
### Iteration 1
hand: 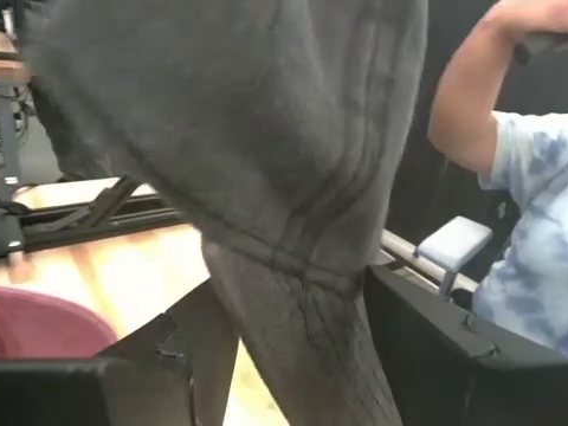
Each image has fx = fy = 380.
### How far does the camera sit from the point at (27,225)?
Approximately 45.5 cm.


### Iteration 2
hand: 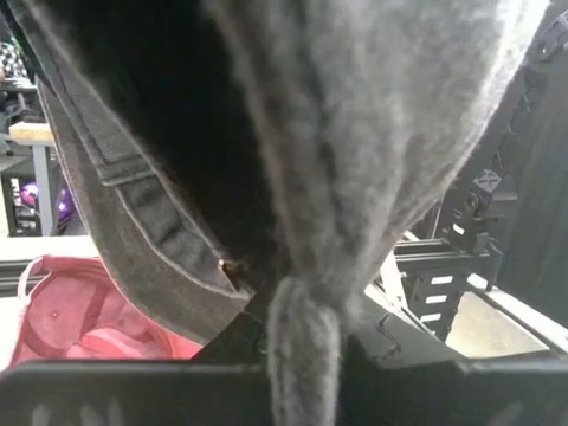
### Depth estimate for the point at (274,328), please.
Approximately 6.8 cm.

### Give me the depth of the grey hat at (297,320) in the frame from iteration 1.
Approximately 10.1 cm.

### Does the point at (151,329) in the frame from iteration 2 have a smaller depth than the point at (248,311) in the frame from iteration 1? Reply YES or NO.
NO.


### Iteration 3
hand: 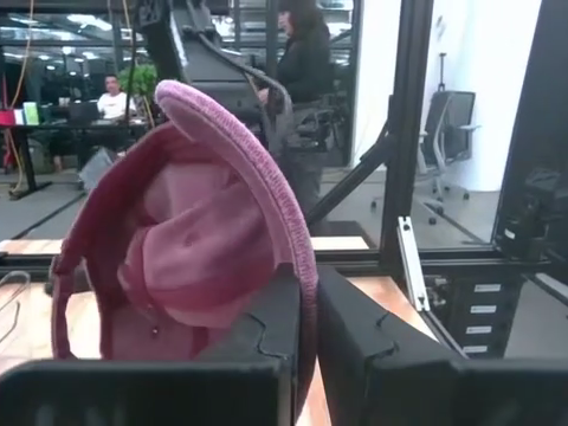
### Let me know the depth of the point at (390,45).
Approximately 404.5 cm.

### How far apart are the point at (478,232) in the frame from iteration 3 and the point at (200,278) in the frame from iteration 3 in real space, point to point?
Approximately 342.6 cm.

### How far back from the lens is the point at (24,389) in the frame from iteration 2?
Approximately 3.5 cm.

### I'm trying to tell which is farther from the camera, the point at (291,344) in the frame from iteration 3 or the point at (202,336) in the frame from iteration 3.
The point at (202,336) in the frame from iteration 3.

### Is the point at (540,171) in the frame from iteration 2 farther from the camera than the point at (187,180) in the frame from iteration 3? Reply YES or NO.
YES.

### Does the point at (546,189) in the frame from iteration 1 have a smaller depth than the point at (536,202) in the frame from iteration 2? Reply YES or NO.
YES.

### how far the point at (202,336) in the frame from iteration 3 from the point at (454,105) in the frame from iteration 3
Approximately 398.9 cm.

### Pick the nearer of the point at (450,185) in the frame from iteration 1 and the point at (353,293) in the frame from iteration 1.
The point at (353,293) in the frame from iteration 1.

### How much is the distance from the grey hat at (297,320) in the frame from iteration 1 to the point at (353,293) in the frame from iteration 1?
Approximately 1.8 cm.

